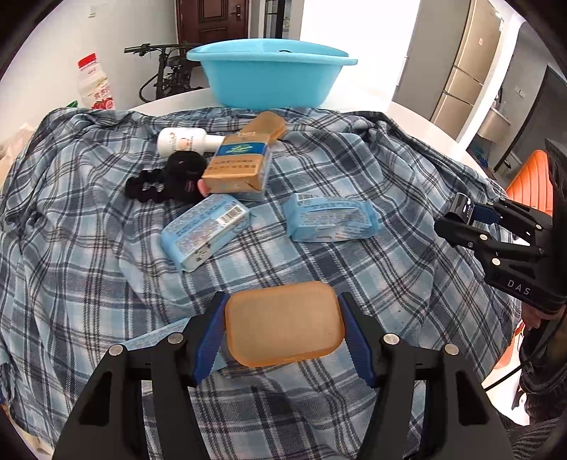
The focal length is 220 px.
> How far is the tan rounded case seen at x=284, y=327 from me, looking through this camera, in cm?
The z-distance from the camera to the tan rounded case seen at x=284, y=327 is 10 cm.
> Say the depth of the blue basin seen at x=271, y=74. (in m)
Looking through the camera, the blue basin seen at x=271, y=74 is about 0.23 m away.
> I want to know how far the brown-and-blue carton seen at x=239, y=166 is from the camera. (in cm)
Relative to the camera, the brown-and-blue carton seen at x=239, y=166 sits at a depth of 18 cm.
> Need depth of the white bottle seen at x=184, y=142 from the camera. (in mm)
The estimated depth of the white bottle seen at x=184, y=142 from the camera is 219 mm.
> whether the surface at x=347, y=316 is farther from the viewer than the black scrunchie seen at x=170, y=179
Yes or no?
No
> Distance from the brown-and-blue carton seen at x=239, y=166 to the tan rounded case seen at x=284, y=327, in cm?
Measured in 3D, the distance from the tan rounded case seen at x=284, y=327 to the brown-and-blue carton seen at x=239, y=166 is 14 cm.
